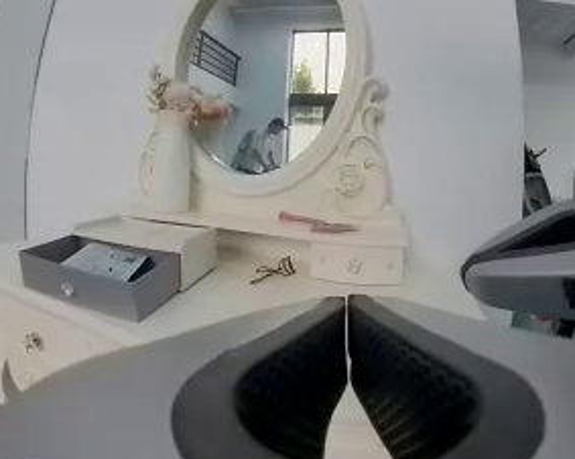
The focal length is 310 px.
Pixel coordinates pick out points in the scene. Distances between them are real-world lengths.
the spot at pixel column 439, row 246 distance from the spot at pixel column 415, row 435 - 0.62 meters.
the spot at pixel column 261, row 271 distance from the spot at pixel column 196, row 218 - 0.19 meters.
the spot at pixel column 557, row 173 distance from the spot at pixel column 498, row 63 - 3.27 meters.
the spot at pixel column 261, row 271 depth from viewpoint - 0.62 meters.
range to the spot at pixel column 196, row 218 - 0.69 meters.
